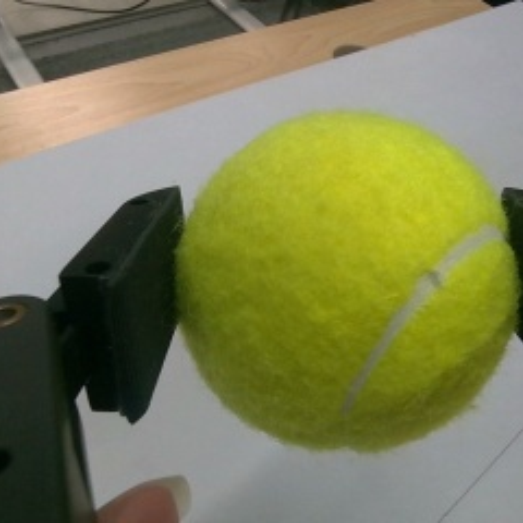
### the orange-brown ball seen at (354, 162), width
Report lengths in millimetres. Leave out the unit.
can't see any orange-brown ball

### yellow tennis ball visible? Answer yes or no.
yes

